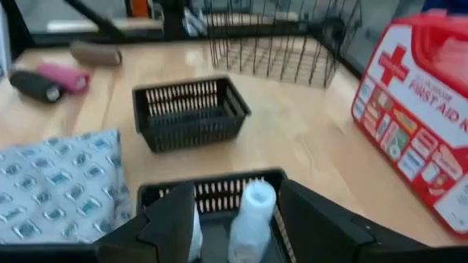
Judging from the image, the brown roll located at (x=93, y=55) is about 11.5 cm long.
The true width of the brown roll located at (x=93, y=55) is 4.6 cm.
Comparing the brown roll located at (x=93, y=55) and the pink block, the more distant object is the brown roll.
